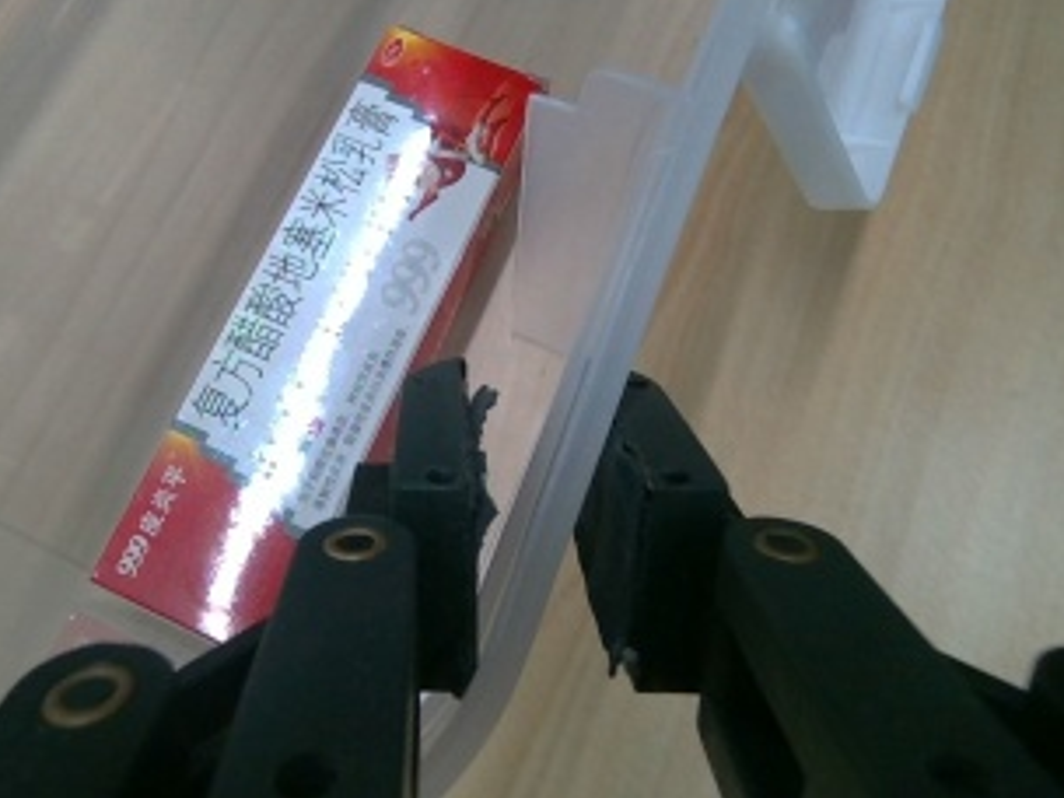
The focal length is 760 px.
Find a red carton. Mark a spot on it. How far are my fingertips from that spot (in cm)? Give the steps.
Where the fingertips would meet: at (509, 432), depth ≈ 11.4 cm
Red carton: at (344, 316), depth ≈ 17.6 cm
Forward = object depth − fingertip depth = 17.6 − 11.4 = 6.2 cm
Right of the fingertips ≈ -3.3 cm
Down from the fingertips ≈ -2.3 cm
Straight-line distance = √(forward² + right² + down²) = √(6.2² + (-3.3)² + (-2.3)²) = 7.4 cm
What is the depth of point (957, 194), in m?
0.199
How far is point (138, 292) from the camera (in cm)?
20.0
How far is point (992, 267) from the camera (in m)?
0.194
